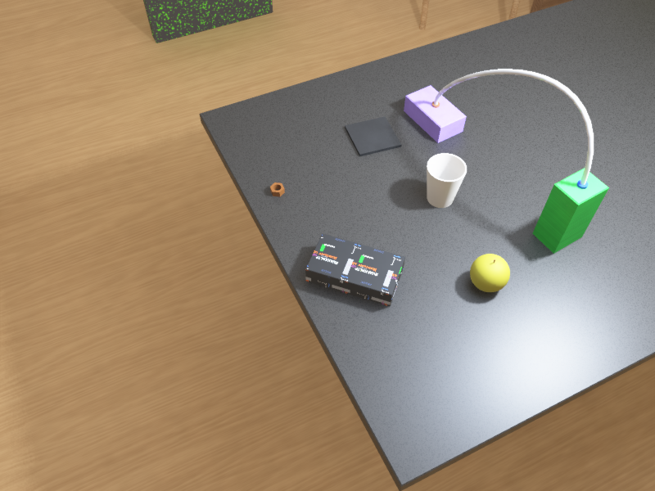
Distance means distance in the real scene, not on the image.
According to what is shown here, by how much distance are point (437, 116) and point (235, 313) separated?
35.33 inches

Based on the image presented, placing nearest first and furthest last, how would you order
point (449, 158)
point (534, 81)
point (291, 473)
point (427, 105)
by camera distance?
point (449, 158), point (427, 105), point (534, 81), point (291, 473)

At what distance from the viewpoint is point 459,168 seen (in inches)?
46.12

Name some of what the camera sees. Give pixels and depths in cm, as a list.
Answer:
- tile (372, 136): 132.0 cm

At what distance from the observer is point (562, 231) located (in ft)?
3.555

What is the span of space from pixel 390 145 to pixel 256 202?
32.3cm

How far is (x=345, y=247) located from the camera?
43.08 inches

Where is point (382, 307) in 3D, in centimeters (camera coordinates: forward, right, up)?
(106.3, 9.8, -11.0)

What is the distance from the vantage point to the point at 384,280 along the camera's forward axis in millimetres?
1051

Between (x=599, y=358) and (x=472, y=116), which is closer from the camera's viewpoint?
(x=599, y=358)

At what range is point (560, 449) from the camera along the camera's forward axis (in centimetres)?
159.1

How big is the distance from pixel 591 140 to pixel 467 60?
599mm

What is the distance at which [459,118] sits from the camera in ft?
4.255

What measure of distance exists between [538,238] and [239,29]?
2.050 m

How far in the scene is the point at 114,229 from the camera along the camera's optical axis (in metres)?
2.042

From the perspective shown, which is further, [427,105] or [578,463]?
[578,463]

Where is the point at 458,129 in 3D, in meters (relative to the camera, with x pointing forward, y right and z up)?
(1.322, 0.288, 0.255)

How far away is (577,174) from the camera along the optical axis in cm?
106.2
